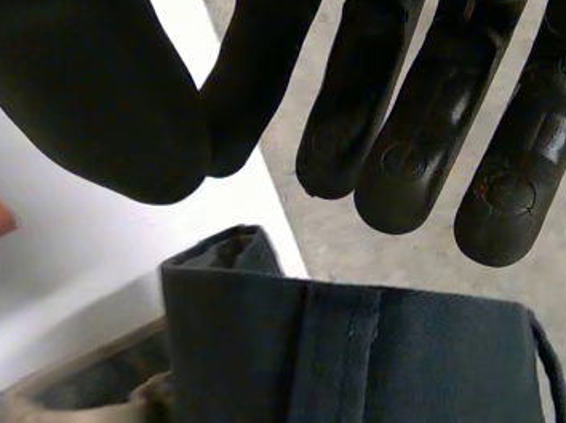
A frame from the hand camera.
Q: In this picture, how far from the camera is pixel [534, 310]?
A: approximately 50.3 centimetres
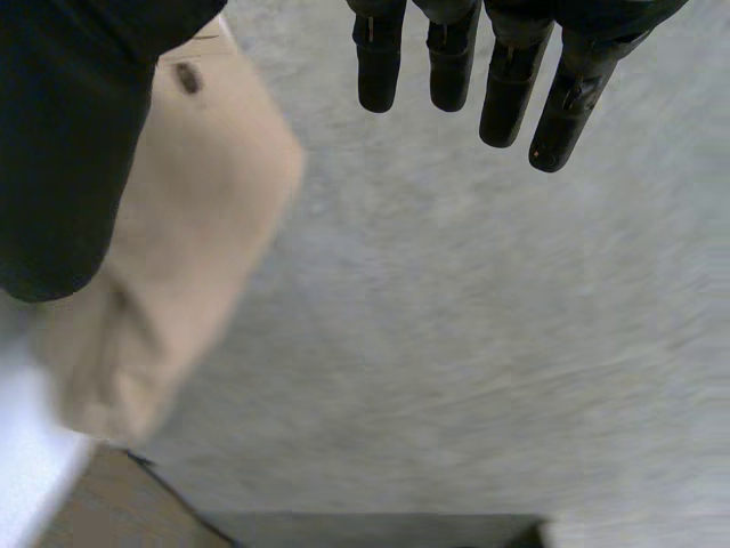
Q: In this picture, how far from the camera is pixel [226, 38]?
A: approximately 27.2 centimetres
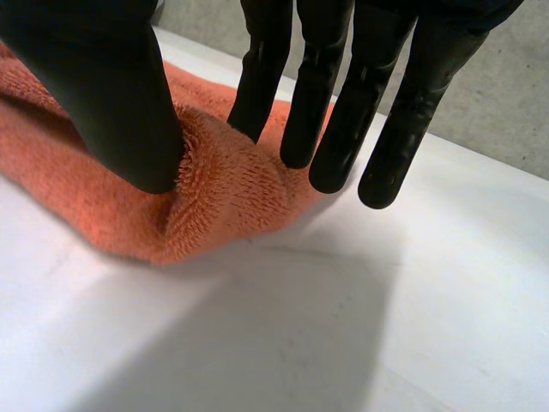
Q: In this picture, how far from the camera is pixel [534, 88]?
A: approximately 49.6 centimetres
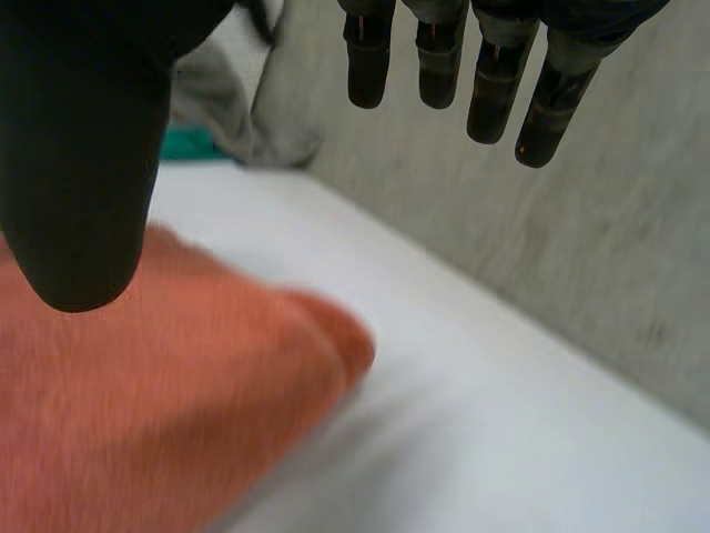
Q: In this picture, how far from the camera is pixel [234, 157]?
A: approximately 66.9 centimetres
